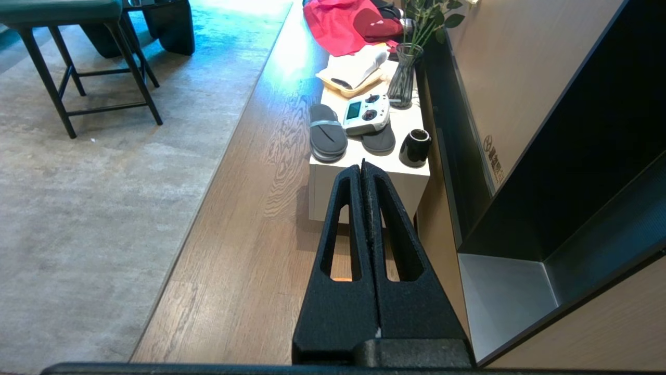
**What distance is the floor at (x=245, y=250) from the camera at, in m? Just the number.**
1.28

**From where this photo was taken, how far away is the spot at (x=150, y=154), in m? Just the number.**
1.59

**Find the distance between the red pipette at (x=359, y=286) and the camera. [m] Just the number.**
not in view

